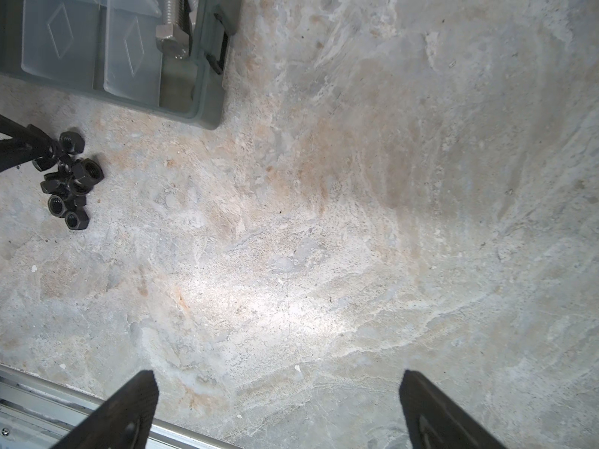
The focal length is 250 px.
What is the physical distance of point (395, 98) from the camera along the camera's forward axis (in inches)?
7.97

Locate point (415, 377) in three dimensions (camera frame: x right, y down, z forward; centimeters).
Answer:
(4.0, 5.0, 8.7)

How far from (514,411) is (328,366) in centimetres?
15.3

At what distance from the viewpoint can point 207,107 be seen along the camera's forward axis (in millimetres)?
187

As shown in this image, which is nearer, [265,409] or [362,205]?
[362,205]

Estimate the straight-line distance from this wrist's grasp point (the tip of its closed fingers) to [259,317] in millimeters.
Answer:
146

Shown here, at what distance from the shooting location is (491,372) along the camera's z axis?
21.3 cm

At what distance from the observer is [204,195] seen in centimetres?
22.5

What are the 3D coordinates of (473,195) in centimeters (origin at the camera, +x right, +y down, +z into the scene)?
(12.9, -2.0, 20.3)

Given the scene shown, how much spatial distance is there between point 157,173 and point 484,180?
27.1 cm

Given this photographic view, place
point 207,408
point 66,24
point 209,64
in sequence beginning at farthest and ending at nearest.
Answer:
point 207,408
point 66,24
point 209,64

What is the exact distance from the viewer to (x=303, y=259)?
0.221 m

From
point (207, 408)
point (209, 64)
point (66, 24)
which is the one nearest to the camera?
point (209, 64)

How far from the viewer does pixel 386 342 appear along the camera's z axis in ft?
0.722

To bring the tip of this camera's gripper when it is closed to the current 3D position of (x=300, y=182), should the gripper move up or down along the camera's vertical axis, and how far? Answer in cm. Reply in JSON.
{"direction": "up", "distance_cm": 8.9}

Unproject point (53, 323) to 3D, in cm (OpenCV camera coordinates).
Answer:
(-28.3, 10.6, 25.7)

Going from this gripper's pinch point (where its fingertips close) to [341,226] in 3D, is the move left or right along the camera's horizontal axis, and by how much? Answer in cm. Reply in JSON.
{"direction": "right", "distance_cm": 4.4}

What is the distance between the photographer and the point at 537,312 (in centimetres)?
20.6

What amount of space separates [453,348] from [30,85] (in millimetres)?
452

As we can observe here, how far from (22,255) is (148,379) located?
31.2cm

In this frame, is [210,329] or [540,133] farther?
[210,329]

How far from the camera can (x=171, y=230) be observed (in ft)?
0.761

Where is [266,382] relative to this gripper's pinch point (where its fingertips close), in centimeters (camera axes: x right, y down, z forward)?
(-2.3, 8.9, 14.5)

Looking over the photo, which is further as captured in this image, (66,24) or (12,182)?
(12,182)

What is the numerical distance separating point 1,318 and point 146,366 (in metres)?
0.200

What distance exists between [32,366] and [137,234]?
8.87 inches

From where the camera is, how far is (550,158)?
19.6 cm
